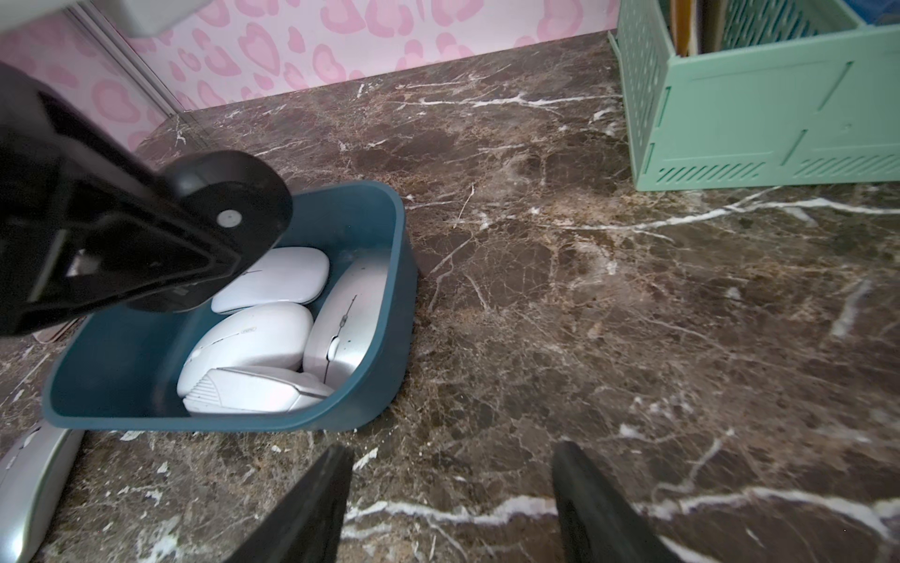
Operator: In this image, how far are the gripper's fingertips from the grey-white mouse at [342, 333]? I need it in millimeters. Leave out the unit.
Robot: 141
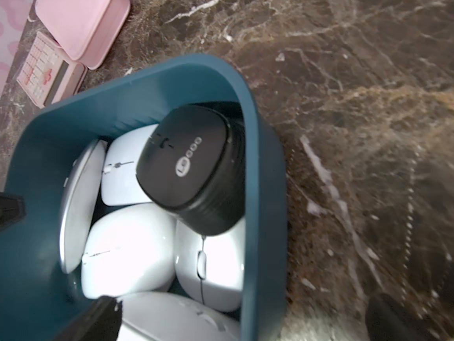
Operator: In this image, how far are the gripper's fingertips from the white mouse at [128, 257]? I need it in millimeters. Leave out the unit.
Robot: 118
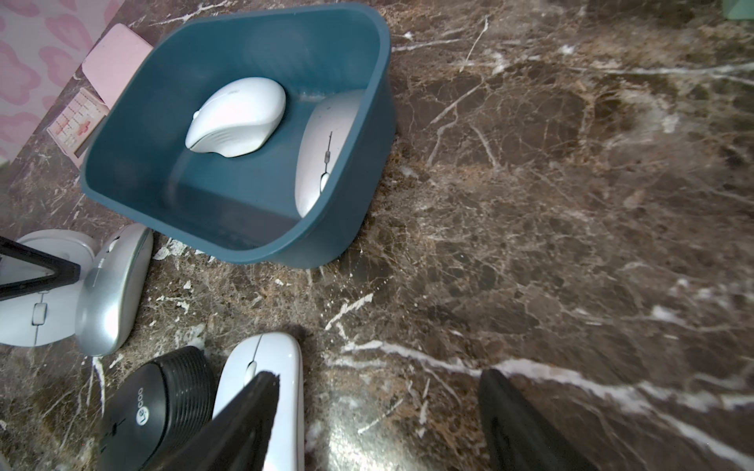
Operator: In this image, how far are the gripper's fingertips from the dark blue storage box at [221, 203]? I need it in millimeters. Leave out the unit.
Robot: 218
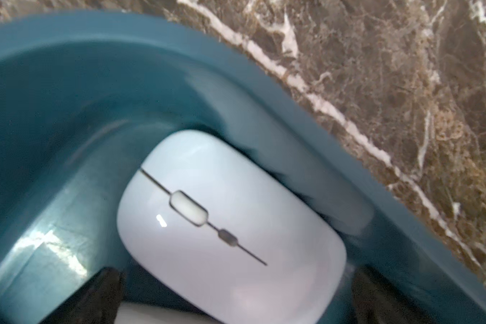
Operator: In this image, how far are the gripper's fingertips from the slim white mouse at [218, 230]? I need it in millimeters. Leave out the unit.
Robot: 21
